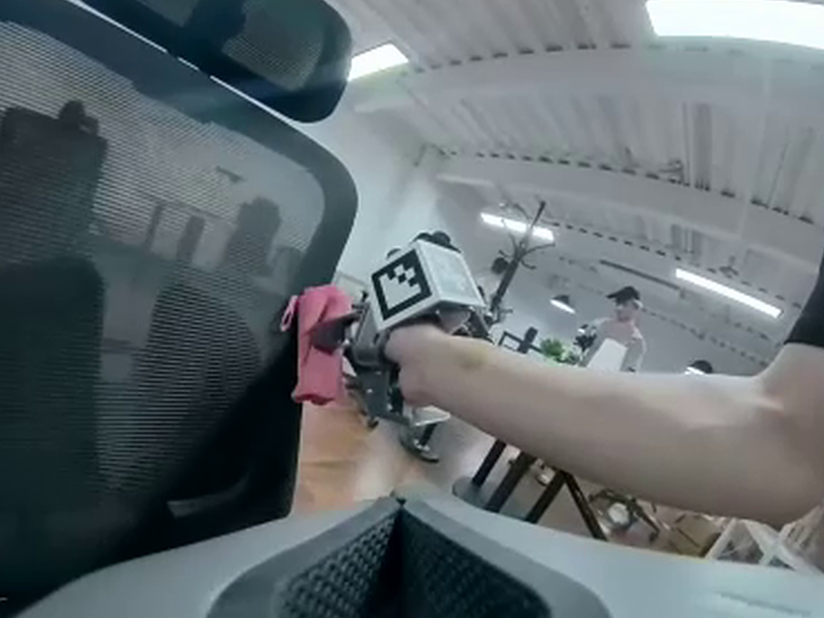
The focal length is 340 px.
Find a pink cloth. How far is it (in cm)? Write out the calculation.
Location: (323, 303)
Edge pixels: (307, 398), (319, 287)
Apparent size = sqrt((319 - 307)^2 + (398 - 287)^2) = 112 px
Physical size ≈ 13.6 cm
Distance from the camera = focal length * physical size / apparent size = 340 * 13.6 / 112 = 41.3 cm
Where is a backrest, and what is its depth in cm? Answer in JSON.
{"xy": [92, 231], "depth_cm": 22.1}
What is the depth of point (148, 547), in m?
0.267
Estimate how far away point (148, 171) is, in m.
0.252
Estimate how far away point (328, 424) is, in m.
1.927
